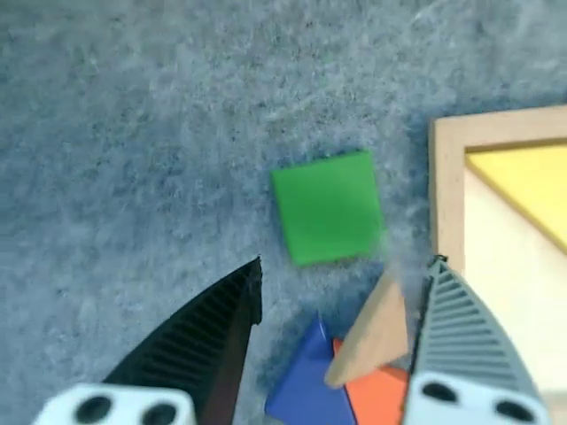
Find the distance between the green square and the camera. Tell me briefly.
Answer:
About 13.9 centimeters.
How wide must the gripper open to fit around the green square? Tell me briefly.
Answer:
roughly 3.5 centimeters
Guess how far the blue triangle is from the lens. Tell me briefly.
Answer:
I'd say 15.6 centimeters.
